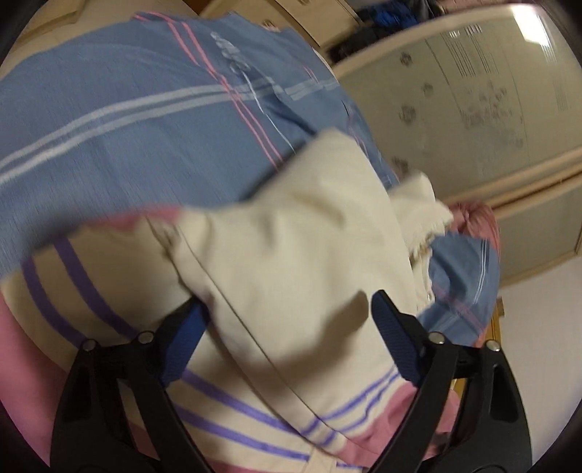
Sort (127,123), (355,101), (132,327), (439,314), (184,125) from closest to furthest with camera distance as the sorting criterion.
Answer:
(132,327) < (127,123) < (184,125) < (439,314) < (355,101)

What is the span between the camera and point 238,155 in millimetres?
177

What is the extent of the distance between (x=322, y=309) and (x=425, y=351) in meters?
0.062

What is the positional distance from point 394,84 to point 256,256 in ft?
2.995

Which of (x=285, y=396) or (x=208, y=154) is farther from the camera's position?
(x=208, y=154)

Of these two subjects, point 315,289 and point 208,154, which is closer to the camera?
point 315,289

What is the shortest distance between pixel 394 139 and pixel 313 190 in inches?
35.77

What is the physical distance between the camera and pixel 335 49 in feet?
2.153

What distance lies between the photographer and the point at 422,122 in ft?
2.410

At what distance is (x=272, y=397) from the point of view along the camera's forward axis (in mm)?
100

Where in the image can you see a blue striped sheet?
(109, 120)

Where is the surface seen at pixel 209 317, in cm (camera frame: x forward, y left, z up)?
(10.1, 4.1, -4.1)

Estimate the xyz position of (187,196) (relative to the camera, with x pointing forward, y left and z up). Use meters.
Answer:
(0.133, 0.067, 0.024)

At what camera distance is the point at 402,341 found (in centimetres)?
7.8

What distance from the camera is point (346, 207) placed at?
14.3cm

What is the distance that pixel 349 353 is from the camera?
119mm

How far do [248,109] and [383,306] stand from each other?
21.1 cm

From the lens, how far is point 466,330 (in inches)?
24.35
